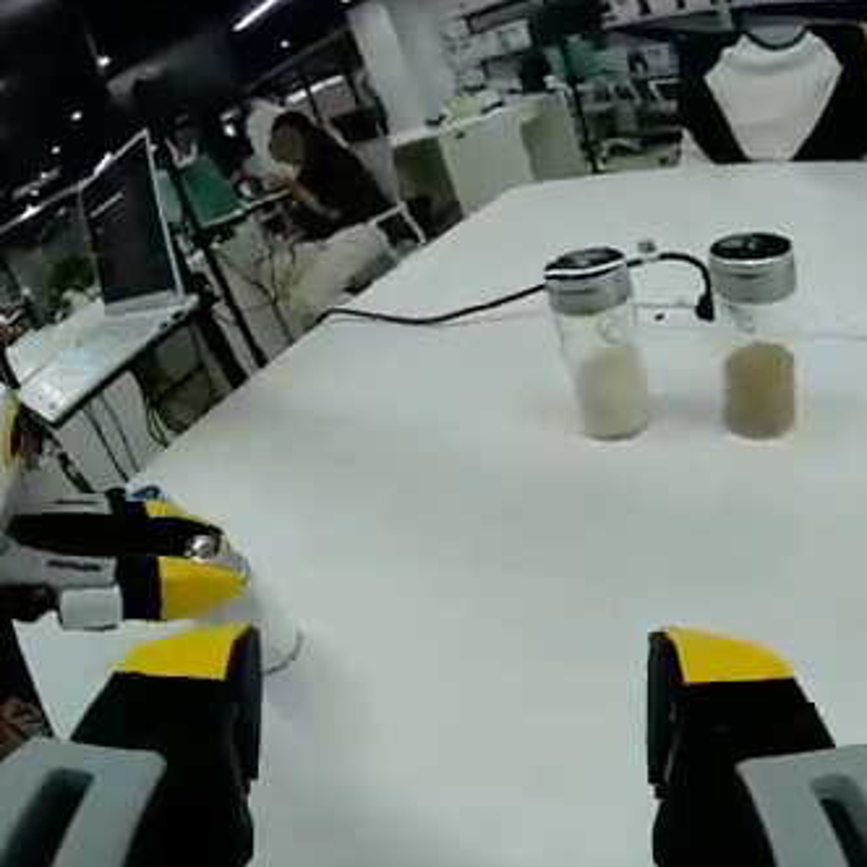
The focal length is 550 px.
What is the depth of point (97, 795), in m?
0.045
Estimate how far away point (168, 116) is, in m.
1.491
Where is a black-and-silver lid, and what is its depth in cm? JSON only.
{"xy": [753, 265], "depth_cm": 26.6}
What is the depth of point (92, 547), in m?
0.246
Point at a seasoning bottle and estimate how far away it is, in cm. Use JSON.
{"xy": [591, 283], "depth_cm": 31.4}
